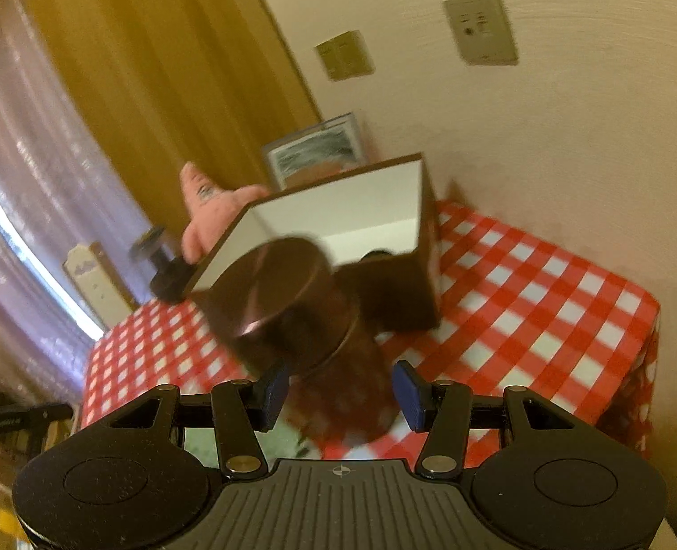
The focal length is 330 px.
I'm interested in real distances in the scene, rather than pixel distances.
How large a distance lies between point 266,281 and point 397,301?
17.2cm

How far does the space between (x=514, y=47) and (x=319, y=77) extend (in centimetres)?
51.9

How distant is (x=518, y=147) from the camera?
1.183 feet

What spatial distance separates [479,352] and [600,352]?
0.449 ft

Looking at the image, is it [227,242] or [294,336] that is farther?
[227,242]

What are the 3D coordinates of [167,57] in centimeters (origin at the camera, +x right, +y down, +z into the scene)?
(-38.6, -49.8, 56.6)

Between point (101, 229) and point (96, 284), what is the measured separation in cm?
45.1

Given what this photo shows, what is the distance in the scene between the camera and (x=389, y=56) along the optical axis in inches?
17.81

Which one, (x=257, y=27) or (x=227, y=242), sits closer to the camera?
(x=227, y=242)

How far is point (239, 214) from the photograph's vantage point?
59.5cm

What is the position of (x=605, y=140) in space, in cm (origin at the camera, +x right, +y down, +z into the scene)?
(27.3, -14.1, 23.9)

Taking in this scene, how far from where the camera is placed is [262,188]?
2.486 feet

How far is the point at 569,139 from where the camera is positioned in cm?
28.2

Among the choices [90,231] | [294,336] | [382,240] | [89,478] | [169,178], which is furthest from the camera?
[90,231]

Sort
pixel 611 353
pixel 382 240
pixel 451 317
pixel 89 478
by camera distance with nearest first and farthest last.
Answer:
pixel 89 478 < pixel 611 353 < pixel 451 317 < pixel 382 240

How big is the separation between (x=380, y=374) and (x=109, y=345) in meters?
0.744

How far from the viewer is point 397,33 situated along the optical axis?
397 mm

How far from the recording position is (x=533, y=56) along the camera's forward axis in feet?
0.828

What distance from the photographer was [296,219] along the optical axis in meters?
0.618

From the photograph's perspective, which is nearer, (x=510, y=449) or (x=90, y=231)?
(x=510, y=449)

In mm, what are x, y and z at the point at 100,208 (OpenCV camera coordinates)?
(-1147, -330, 1294)

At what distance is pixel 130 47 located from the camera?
50.9 centimetres

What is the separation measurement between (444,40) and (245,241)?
0.467 m
